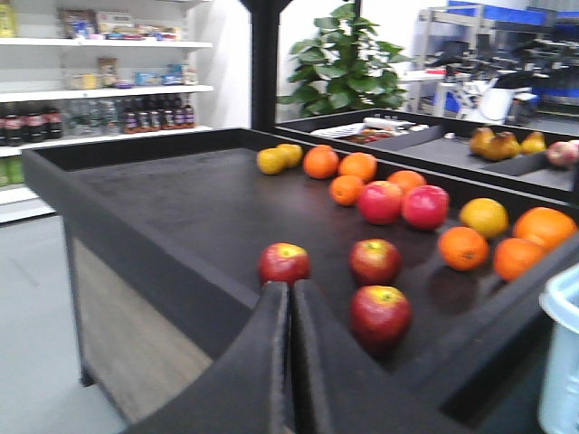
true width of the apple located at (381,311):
0.069 m
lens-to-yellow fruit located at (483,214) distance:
0.840 m
